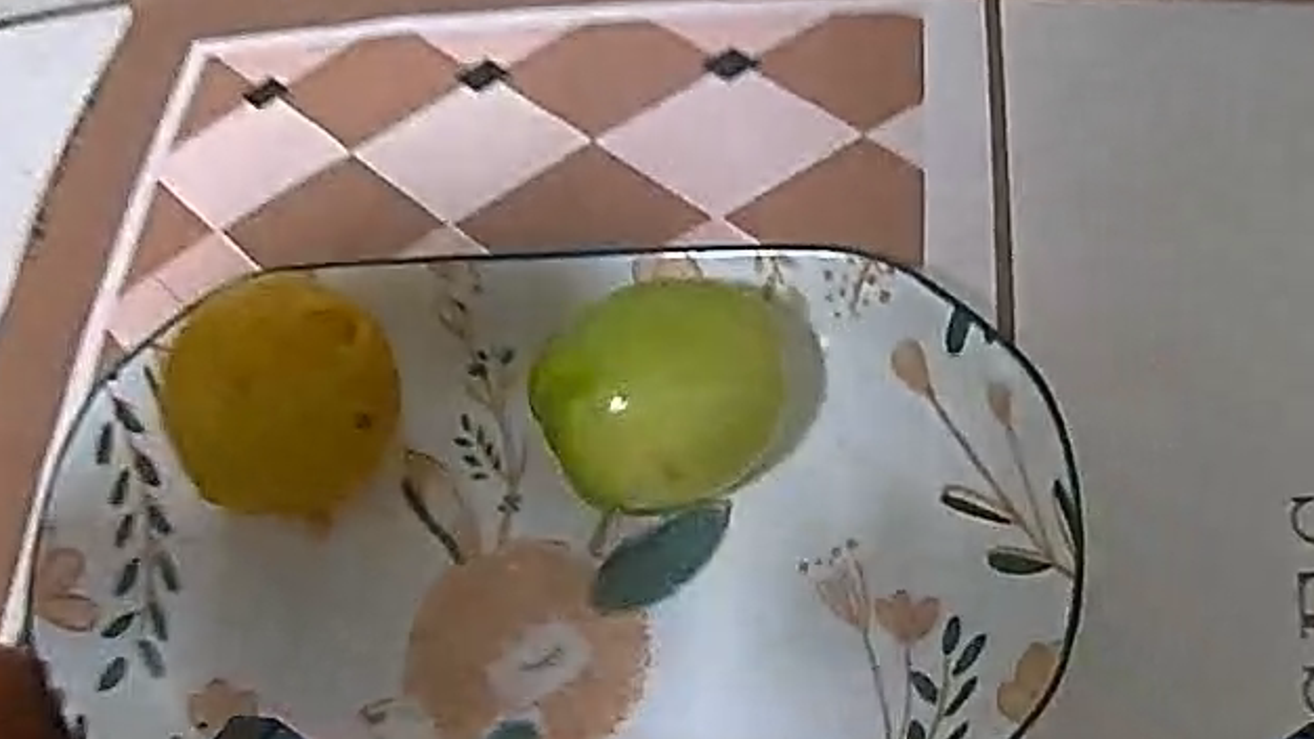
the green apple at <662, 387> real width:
5.8 cm.
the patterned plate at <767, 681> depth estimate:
29.7 cm.
